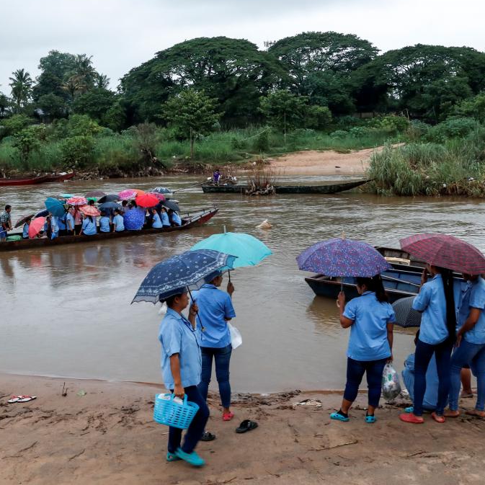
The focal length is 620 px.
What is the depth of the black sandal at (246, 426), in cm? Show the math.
Edges: (235, 431), (257, 422)
Physical size ≈ 19.9 cm
Size in pixels = sqrt((257 - 235)^2 + (431 - 422)^2) = 24 px
Depth = focal length * physical size / size in pixels = 620 * 19.9 / 24 = 514.1 cm
